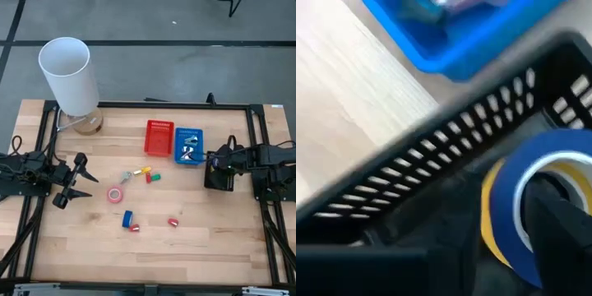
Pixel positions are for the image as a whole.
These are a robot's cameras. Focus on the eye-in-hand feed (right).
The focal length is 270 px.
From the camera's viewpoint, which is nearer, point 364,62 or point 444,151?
point 444,151

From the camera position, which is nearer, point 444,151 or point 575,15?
point 444,151

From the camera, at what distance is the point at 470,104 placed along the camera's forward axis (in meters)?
0.109

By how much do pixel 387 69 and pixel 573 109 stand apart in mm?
116

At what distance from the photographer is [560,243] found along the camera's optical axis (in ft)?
0.223

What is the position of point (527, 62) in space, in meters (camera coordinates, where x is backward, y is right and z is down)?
(-0.105, 0.034, -0.035)

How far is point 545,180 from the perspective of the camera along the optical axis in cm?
13.0

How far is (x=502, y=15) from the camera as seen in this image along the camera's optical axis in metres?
0.105

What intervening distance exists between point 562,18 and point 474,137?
98 mm

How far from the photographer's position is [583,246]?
0.183 feet

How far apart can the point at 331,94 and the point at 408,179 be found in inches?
3.15

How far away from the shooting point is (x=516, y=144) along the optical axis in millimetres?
151

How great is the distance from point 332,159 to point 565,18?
0.557 ft

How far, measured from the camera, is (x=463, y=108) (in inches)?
4.27

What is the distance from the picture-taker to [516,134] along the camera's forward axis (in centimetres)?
15.2

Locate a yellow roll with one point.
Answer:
(486, 214)

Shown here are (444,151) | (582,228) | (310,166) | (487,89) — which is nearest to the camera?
(582,228)

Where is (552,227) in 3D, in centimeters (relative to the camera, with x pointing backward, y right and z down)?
(-7.2, 3.1, 2.3)

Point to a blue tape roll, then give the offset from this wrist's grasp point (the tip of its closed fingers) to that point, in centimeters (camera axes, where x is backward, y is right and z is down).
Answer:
[580, 156], offset (1.0, 2.7, -1.5)
